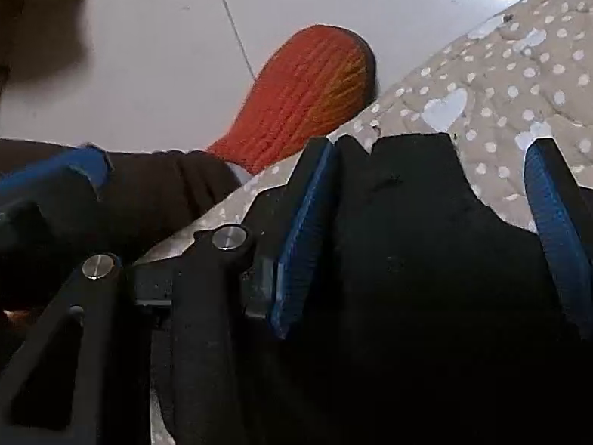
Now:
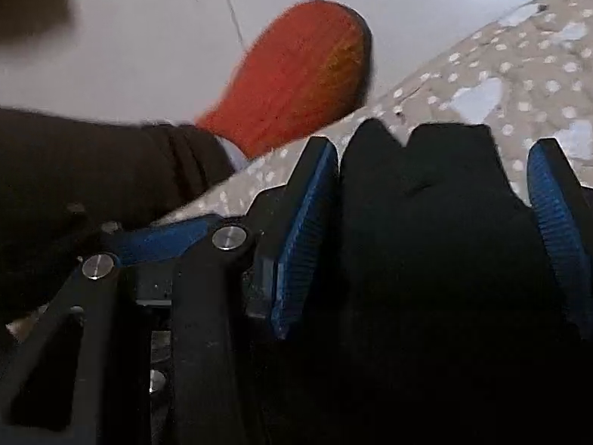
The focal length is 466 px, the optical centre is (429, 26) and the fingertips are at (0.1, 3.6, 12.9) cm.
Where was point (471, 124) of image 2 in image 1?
[437, 132]
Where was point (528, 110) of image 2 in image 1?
[490, 116]
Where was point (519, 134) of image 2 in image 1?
[481, 139]
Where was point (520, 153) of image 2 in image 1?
[484, 157]
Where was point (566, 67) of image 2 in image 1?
[526, 73]
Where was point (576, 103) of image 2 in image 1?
[534, 106]
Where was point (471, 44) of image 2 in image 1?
[441, 58]
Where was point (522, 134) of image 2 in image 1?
[484, 139]
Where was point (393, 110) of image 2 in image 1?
[370, 124]
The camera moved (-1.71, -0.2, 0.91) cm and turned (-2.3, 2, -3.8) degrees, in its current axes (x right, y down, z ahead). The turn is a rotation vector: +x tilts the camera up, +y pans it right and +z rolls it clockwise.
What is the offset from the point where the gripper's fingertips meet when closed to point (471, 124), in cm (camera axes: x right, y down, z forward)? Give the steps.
Same point in image 1: (437, 132)
Lens distortion: small
Without the rotation = (437, 132) rotated by (2.3, -2, 3.8) degrees = (414, 112)
Parallax in x = 414 - 471 = -57 px
Pixels from centre = 414 - 429 = -15 px
Depth = (focal length * move right - pixels from centre * move ahead) / parallax = (466 * (-1.71) - (-15) * 0.91) / (-57) = (-796.86 - (-13.65)) / (-57) = -783.21 / (-57) = 13.7 cm
Right of the camera = (x - centre x) * depth / focal length = (471 - 429) * 13.7 / 466 = 1.2 cm
Down from the camera = (y - centre y) * depth / focal length = (124 - 26) * 13.7 / 466 = 2.9 cm
Offset = (right, down, depth) - fingertips = (1.2, 2.9, 13.7) - (0.1, 3.6, 12.9) = (1.1, -0.7, 0.8) cm
Between the fingers? maybe
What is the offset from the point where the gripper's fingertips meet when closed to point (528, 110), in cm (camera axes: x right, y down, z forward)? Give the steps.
Same point in image 1: (490, 116)
Lens distortion: small
Without the rotation = (490, 116) rotated by (2.3, -2, 3.8) degrees = (468, 100)
Parallax in x = 468 - 528 = -60 px
Pixels from centre = 468 - 429 = 39 px
Depth = (focal length * move right - pixels from centre * move ahead) / parallax = (466 * (-1.71) - 39 * 0.91) / (-60) = (-796.86 - 35.49) / (-60) = -832.35 / (-60) = 13.9 cm
Right of the camera = (x - centre x) * depth / focal length = (528 - 429) * 13.9 / 466 = 3.0 cm
Down from the camera = (y - centre y) * depth / focal length = (110 - 26) * 13.9 / 466 = 2.5 cm
Offset = (right, down, depth) - fingertips = (3.0, 2.5, 13.9) - (0.1, 3.6, 12.9) = (2.9, -1.1, 1.0) cm
Between the fingers? maybe
